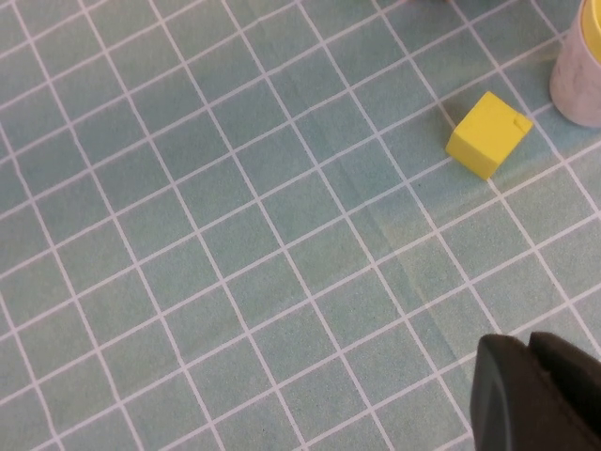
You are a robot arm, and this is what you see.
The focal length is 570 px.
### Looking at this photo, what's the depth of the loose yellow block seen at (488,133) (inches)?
14.1 inches

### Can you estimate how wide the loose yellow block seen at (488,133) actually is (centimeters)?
4.7 centimeters

